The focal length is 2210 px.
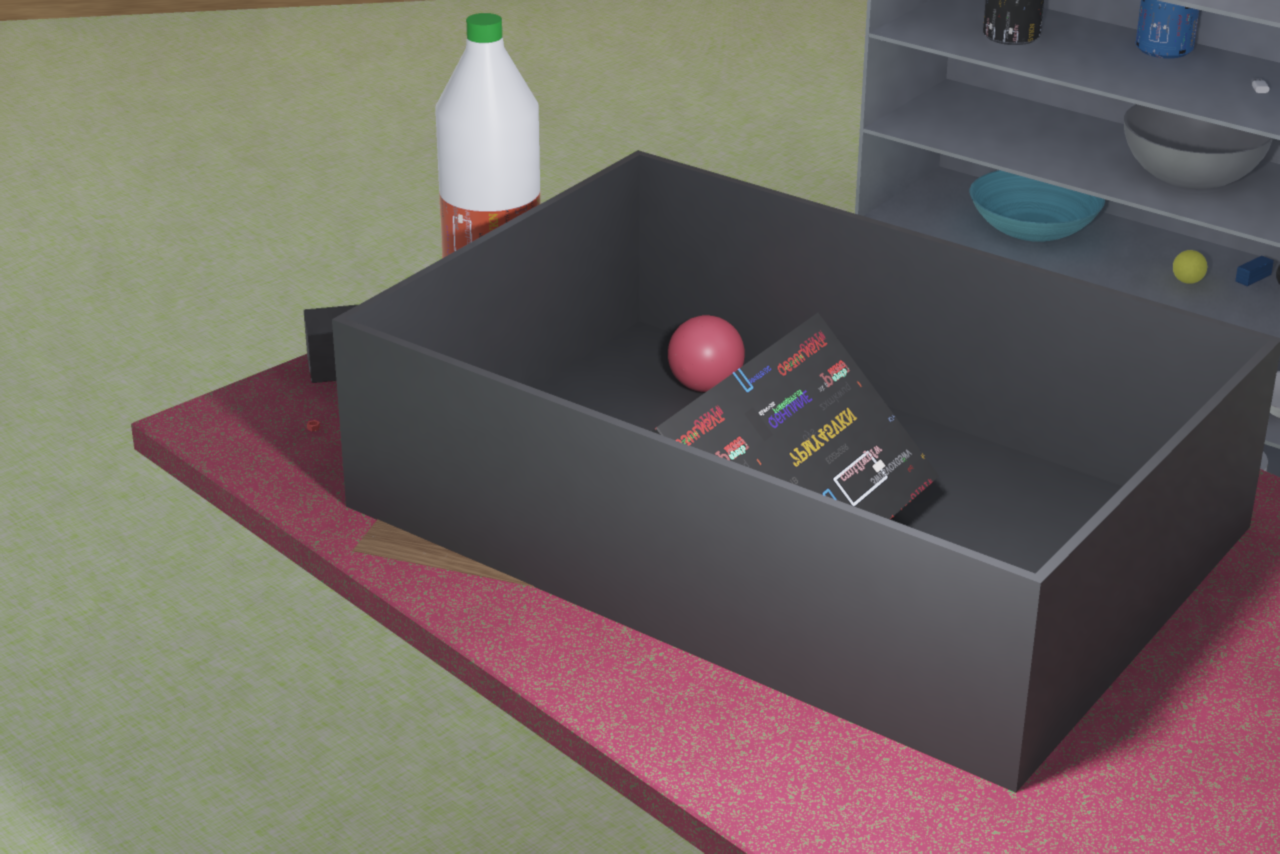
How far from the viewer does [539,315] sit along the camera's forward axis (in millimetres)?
1904

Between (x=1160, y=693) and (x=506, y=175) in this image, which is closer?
(x=1160, y=693)

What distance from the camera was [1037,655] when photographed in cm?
142.3

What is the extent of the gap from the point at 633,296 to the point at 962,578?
2.205 feet

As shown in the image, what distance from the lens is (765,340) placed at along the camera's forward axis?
77.19 inches

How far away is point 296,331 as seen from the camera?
330.4 centimetres

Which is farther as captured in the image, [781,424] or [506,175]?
[506,175]

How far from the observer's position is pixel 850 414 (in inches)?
66.84

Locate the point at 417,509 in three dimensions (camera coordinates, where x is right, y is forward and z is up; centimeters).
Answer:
(-17.4, 172.1, -6.4)

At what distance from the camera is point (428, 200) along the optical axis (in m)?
3.707

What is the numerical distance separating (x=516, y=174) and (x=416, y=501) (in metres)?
0.325

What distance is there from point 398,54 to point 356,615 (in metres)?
1.872

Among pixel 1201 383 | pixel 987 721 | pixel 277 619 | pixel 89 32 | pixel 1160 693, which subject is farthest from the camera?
pixel 89 32

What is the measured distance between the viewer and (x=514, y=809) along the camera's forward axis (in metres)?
2.372

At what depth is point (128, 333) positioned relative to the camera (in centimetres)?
329.7

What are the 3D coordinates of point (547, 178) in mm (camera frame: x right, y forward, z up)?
(-159, 3786, 426)

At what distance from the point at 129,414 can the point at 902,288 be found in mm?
1559
